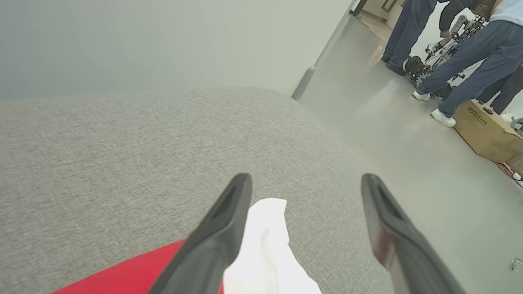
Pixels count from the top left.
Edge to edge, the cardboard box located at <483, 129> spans thirty-three centimetres.
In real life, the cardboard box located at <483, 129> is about sixty-two centimetres long.
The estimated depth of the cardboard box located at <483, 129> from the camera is two hundred twenty-nine centimetres.
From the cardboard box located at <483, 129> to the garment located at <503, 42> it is sixty-eight centimetres.
